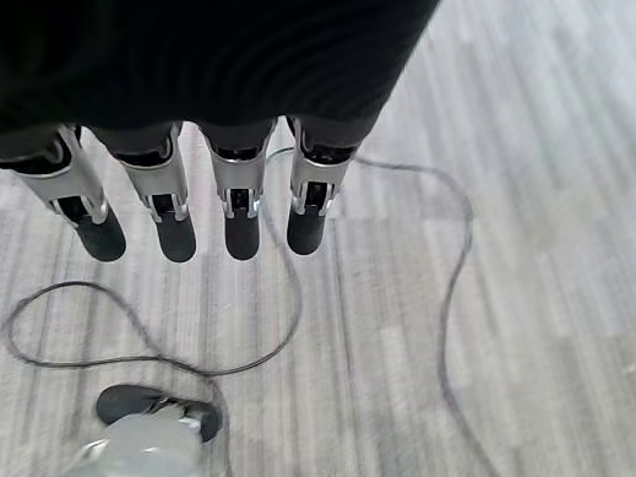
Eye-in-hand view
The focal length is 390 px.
Prompt: Tell me whether the surface at (530, 280) is closer to the camera than the surface at (54, 158).
[A] Yes
[B] No
Response: [B]

Prompt: Camera distance of the surface at (332, 413)?
[A] 2.30 m
[B] 0.32 m
[C] 0.62 m
[D] 1.19 m
Response: [C]

Prompt: Give the depth of the surface at (145, 122) relative to the camera.
[A] 0.10 m
[B] 0.06 m
[C] 0.27 m
[D] 0.17 m
Response: [B]

